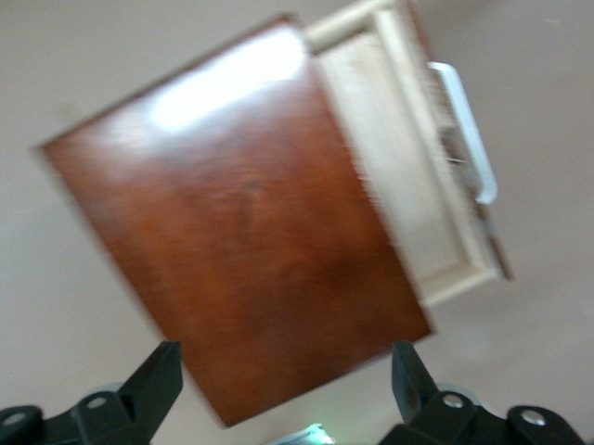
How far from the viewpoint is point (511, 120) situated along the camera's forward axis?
53.9cm

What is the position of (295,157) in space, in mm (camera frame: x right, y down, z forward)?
(-4, -64, 332)

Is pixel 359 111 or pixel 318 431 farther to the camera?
pixel 318 431

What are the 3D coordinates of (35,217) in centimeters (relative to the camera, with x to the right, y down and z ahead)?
(-40.4, -1.4, 54.4)

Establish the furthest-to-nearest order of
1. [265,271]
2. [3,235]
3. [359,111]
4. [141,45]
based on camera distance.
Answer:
[3,235], [141,45], [359,111], [265,271]

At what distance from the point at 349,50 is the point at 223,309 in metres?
0.307

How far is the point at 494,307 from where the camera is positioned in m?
0.612

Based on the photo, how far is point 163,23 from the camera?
49.0 cm

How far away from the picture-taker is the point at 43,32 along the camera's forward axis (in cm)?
48.6

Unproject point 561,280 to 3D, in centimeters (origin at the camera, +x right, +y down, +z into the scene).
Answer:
(44.4, 9.2, 60.6)

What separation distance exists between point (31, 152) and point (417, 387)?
0.615m

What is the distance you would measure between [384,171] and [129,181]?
0.273 m

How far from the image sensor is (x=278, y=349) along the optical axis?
377mm

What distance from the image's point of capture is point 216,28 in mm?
496

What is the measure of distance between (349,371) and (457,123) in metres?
0.287

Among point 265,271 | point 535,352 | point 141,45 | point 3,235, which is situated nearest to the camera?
point 265,271

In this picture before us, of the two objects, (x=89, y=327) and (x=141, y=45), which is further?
(x=89, y=327)

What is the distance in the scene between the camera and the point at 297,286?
14.23 inches

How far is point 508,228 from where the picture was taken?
580 mm

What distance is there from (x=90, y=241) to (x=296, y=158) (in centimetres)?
40.3

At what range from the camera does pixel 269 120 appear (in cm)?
32.3

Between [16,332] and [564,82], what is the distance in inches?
37.18

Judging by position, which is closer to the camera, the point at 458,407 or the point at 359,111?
the point at 458,407
